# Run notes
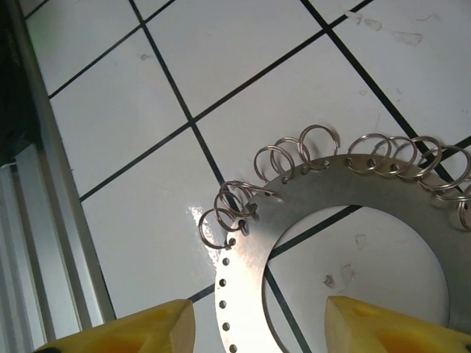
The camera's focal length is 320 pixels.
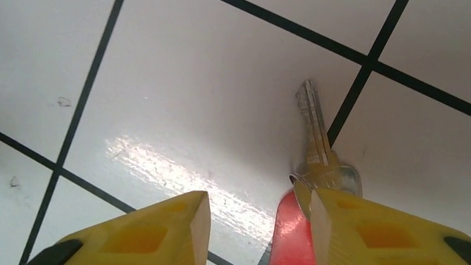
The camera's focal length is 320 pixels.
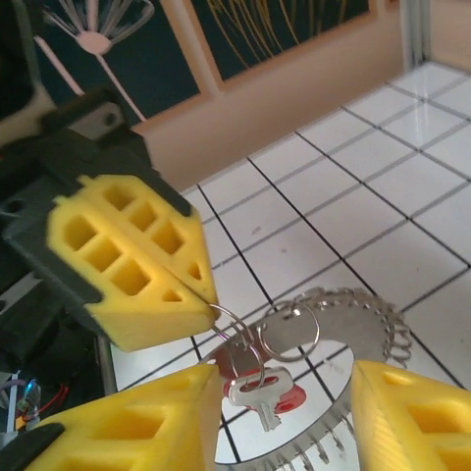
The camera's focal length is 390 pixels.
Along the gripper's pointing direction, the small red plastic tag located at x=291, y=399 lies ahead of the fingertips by 4.4 centimetres.
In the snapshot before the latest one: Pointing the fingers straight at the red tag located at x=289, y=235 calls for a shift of 1.3 centimetres right and 3.6 centimetres down.
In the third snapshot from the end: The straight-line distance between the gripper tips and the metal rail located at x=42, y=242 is 20.3 centimetres.
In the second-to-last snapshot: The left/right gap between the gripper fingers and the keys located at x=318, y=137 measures 2.2 centimetres right.
